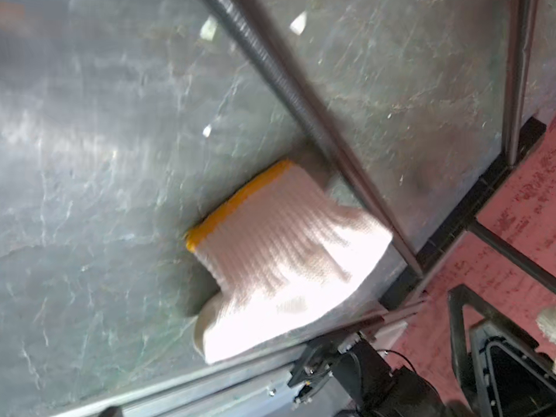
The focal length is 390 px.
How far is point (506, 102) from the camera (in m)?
0.418
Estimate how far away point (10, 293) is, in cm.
16.3
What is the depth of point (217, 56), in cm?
16.3
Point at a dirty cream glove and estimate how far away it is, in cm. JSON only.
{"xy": [288, 250], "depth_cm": 20.5}
